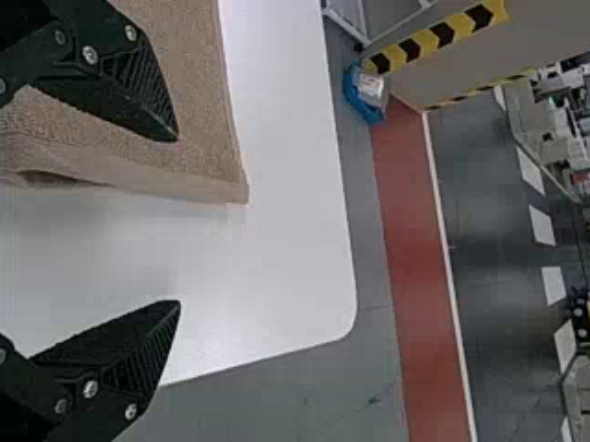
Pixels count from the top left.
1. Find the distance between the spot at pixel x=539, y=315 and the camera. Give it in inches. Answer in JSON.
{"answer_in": 193.9}
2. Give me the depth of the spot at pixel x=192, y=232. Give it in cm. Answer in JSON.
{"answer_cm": 28.8}
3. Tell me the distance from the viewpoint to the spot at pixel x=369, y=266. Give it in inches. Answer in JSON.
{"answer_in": 79.2}
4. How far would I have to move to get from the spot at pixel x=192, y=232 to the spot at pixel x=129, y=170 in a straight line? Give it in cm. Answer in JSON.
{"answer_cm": 6.8}
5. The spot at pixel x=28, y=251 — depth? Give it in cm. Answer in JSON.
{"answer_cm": 21.5}
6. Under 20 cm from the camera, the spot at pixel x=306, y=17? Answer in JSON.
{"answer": false}
